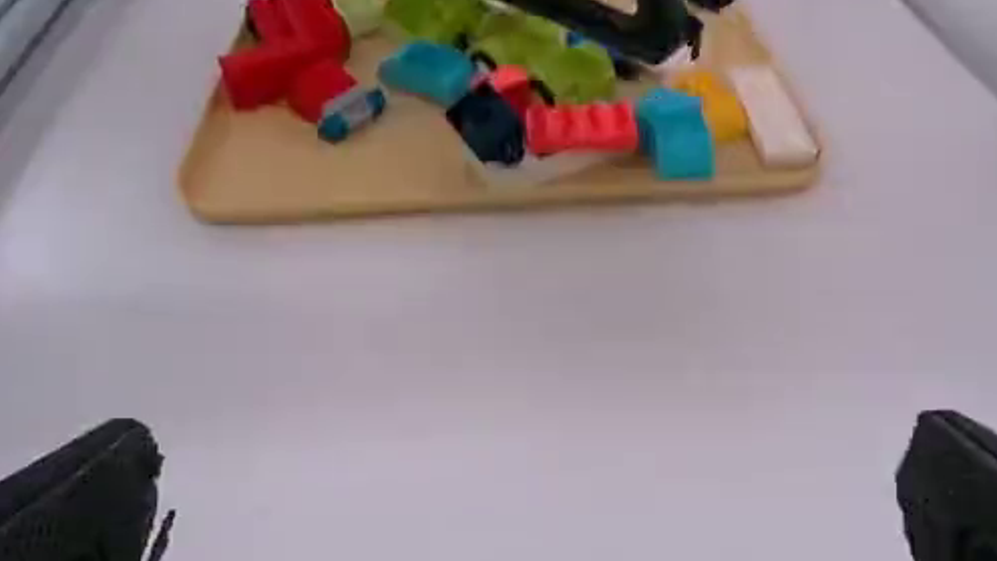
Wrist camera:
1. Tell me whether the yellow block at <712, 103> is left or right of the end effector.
right
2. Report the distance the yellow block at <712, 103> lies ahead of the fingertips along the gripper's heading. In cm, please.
~39.0 centimetres
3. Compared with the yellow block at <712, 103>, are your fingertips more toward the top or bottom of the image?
bottom
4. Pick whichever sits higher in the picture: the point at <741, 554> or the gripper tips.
the gripper tips
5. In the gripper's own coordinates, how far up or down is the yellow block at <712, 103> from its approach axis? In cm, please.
10.4 centimetres down
